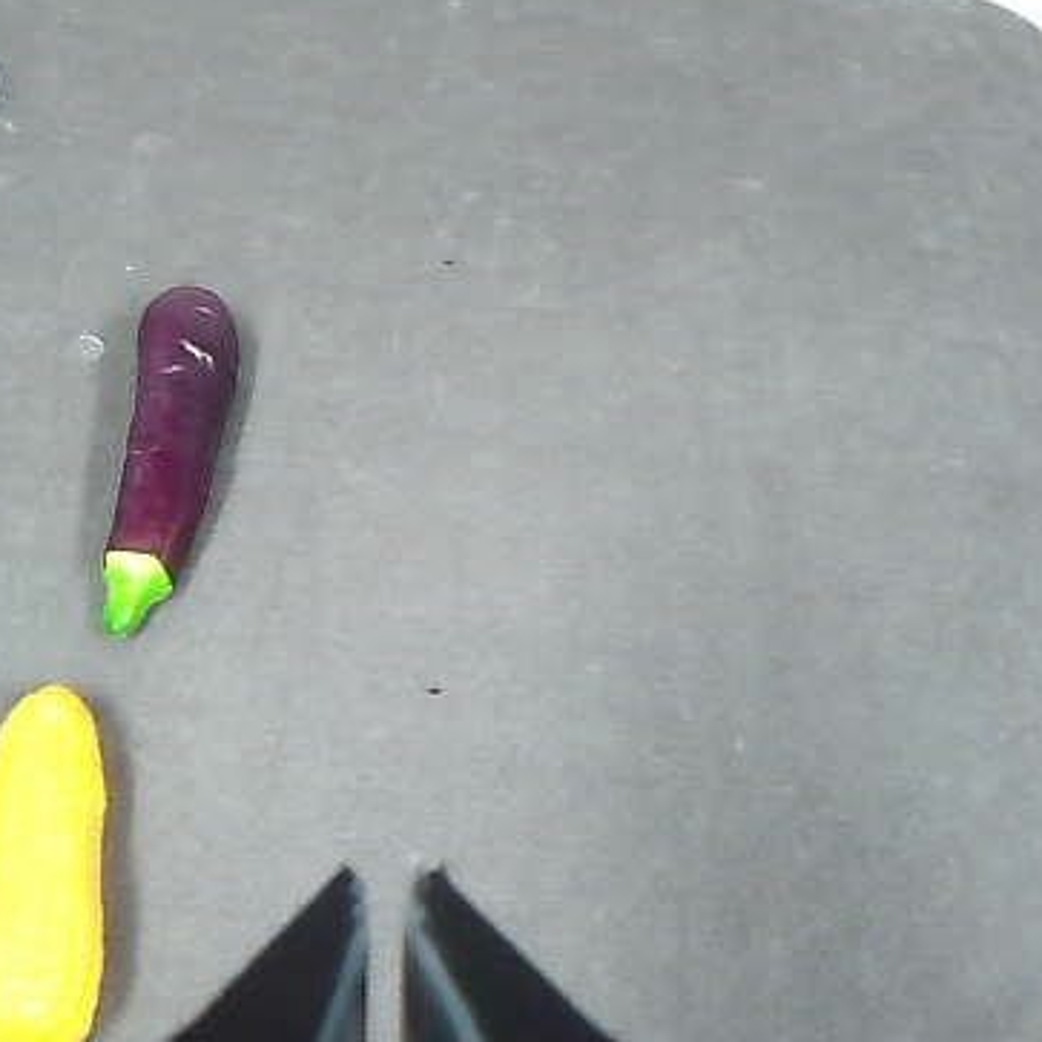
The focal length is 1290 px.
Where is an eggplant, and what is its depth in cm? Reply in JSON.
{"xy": [185, 334], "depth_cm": 53.2}
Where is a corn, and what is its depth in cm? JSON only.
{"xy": [30, 940], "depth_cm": 39.7}
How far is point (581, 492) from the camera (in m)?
0.57
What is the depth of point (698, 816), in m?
0.50
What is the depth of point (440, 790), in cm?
48.7
